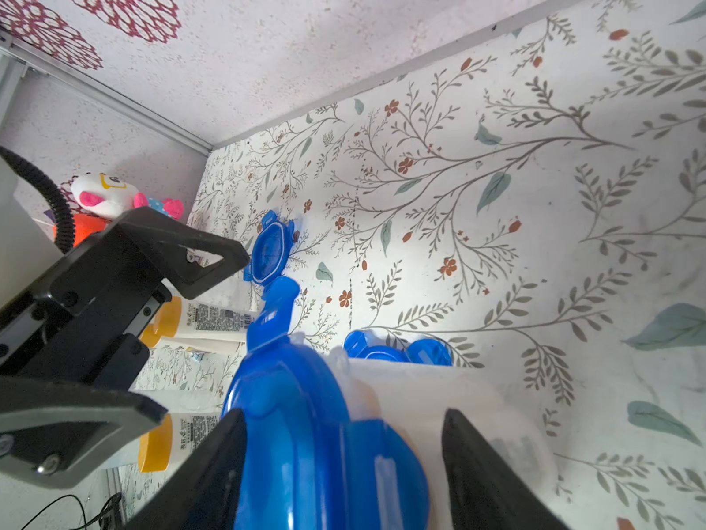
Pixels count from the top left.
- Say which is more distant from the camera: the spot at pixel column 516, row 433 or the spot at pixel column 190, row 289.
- the spot at pixel column 190, row 289
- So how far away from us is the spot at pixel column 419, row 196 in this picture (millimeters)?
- approx. 263 millimetres
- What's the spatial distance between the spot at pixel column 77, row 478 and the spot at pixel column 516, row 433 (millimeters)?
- approx. 217 millimetres
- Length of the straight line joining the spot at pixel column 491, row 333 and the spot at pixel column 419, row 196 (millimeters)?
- approx. 122 millimetres
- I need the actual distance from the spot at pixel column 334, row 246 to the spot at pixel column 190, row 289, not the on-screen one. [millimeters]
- approx. 157 millimetres
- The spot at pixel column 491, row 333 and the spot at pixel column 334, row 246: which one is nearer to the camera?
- the spot at pixel column 491, row 333
